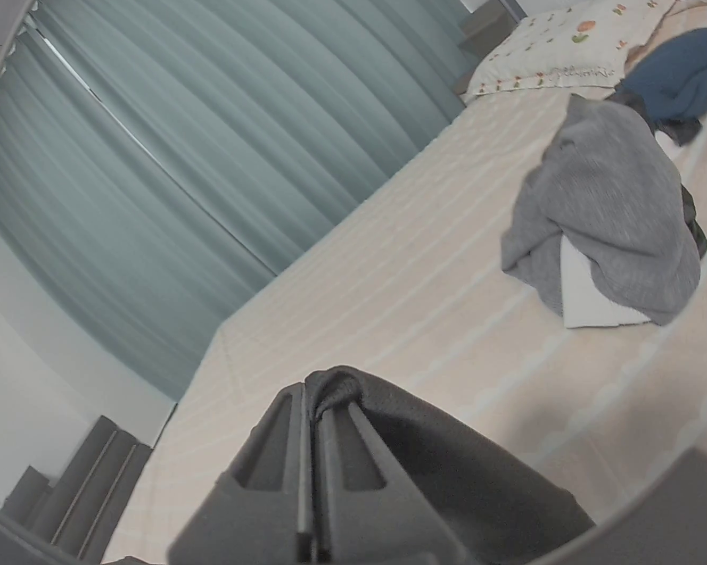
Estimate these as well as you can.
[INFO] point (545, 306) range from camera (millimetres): 282
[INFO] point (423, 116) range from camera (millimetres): 1167
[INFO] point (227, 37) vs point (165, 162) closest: point (227, 37)
